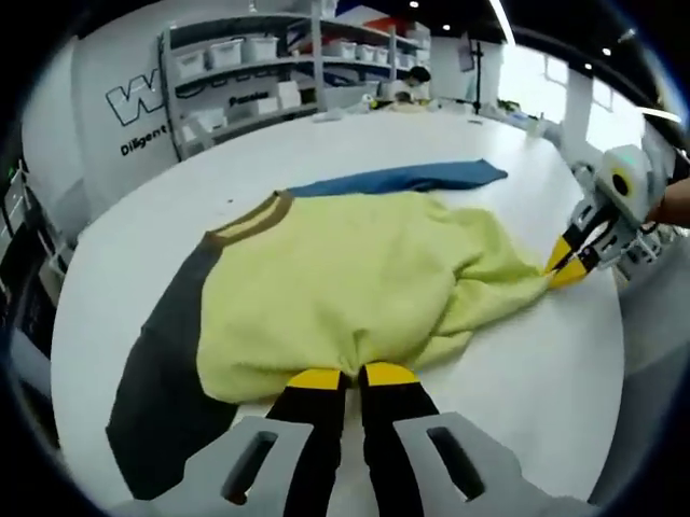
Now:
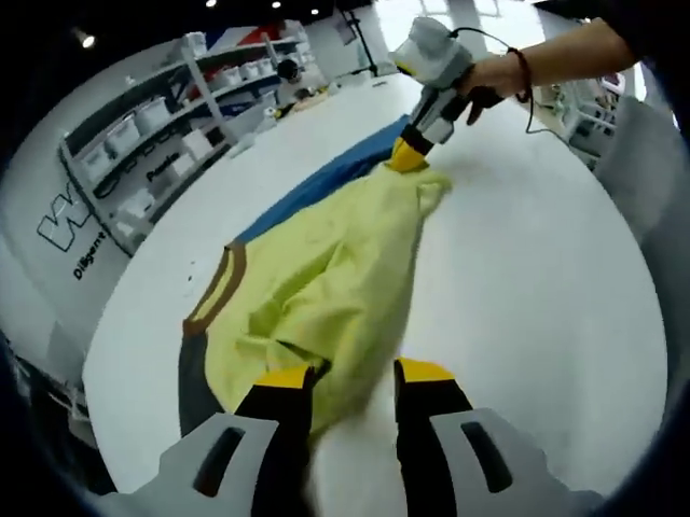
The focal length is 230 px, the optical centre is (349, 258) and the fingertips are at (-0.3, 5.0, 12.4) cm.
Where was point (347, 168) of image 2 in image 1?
[410, 180]
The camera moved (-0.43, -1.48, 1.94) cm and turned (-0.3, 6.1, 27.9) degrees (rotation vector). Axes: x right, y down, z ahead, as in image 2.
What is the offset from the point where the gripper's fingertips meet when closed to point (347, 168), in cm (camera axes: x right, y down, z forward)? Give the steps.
In image 1: (410, 180)
Lens distortion: small
Corrected for the turn = (410, 180) rotated by (0.3, -6.1, -27.9) degrees = (342, 166)
Disparity in x = 342 - 347 = -5 px, too small to triangulate
Estimated depth ≈ 30.6 cm
Right of the camera ≈ -0.3 cm
Down from the camera ≈ -12.6 cm
From the fingertips = (right, down, depth) - fingertips = (-0.3, -12.6, 30.6) - (-0.3, 5.0, 12.4) = (0.0, -17.6, 18.2) cm
Would the fingertips close on that exact spot? no
